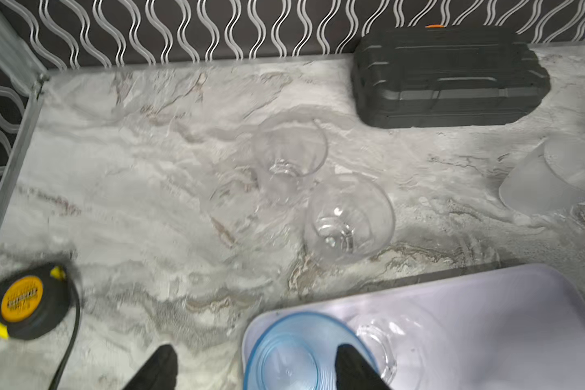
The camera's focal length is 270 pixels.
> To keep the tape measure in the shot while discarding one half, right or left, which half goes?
Right.
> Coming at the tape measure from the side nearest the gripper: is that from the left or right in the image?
Right.
